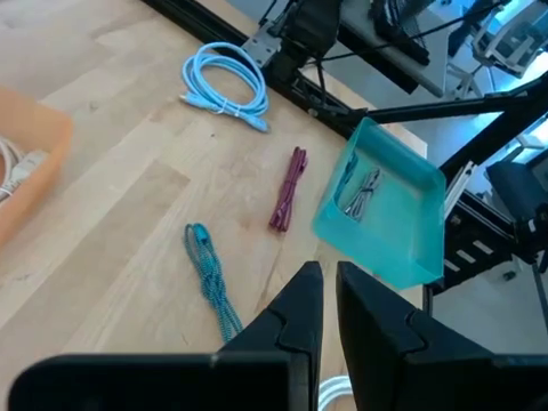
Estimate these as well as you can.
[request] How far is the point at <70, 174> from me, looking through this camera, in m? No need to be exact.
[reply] 0.40 m.
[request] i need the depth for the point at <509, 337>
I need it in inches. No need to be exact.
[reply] 79 in.
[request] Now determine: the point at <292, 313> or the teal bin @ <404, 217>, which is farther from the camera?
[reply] The teal bin @ <404, 217>.
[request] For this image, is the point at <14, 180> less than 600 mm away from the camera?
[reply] Yes.
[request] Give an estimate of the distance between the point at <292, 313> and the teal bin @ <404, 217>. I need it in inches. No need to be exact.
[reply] 24 in.
